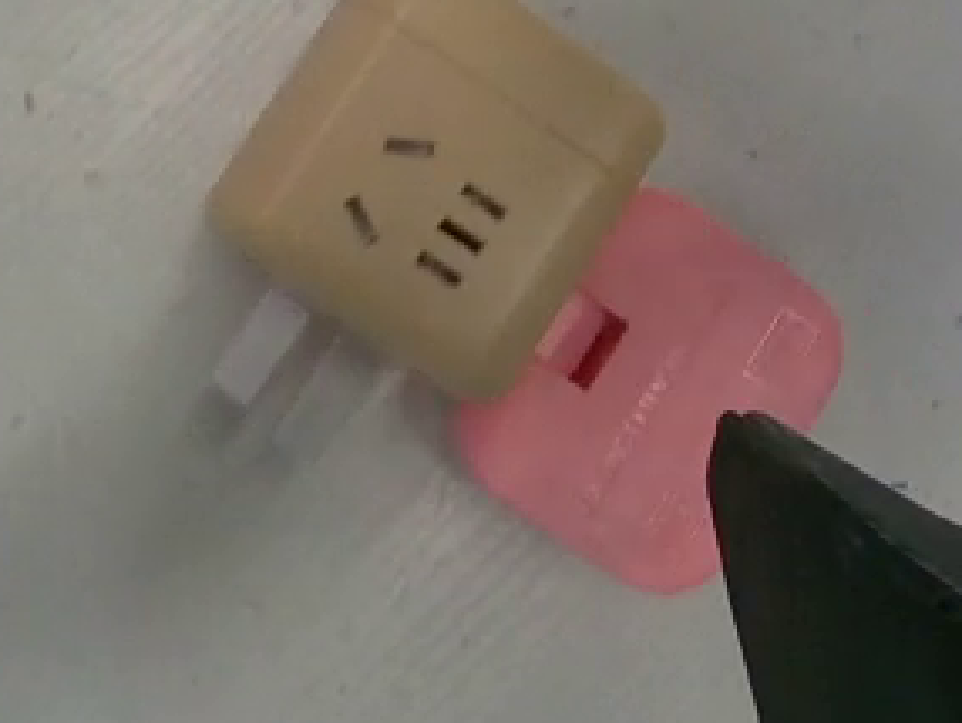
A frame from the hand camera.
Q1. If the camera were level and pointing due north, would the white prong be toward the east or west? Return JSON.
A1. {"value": "west"}

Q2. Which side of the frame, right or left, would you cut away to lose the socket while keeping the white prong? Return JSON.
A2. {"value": "right"}

